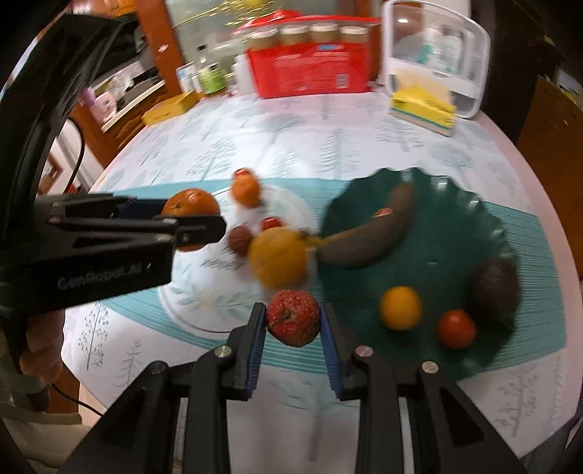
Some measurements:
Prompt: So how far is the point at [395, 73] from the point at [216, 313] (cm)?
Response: 53.4 cm

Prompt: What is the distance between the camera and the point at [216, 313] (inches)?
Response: 8.2 in

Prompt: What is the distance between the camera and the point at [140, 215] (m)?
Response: 0.126 m

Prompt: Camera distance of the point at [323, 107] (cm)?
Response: 40.5 cm

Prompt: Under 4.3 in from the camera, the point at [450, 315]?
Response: no

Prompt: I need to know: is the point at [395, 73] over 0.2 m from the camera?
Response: yes

